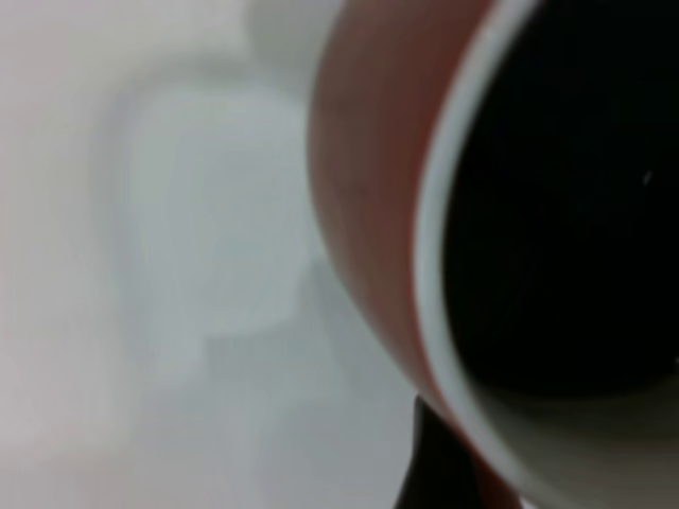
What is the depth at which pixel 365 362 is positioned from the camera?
18.5 cm

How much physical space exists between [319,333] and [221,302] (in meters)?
0.029

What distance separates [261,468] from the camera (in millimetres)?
192

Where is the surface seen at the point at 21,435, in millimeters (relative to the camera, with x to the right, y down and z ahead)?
(-86, 48, 179)

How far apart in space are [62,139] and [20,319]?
0.049 metres

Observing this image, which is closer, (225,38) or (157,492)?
(225,38)

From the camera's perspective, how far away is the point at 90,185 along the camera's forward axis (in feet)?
0.522

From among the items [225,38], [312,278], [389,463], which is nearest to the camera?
[225,38]

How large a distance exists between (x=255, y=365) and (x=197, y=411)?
2.1 cm

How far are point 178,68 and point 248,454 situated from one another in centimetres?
10.9

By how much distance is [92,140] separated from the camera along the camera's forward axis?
0.156 meters

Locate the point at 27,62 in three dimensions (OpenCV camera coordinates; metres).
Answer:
(-0.070, -0.045, 0.148)

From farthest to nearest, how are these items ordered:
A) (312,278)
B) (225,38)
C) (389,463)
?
(389,463) > (312,278) > (225,38)

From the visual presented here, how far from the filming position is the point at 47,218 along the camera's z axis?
0.161m

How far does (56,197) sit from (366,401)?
0.330 ft

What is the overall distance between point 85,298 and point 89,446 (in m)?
0.045

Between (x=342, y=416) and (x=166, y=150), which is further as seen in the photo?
(x=342, y=416)

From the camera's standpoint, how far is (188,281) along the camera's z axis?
170 mm

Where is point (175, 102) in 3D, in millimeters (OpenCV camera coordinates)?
(-38, -38, 155)

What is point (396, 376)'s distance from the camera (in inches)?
7.37

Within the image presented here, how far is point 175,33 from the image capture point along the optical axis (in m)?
0.150

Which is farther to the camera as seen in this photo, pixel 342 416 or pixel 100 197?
pixel 342 416

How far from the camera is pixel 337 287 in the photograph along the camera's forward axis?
0.577ft
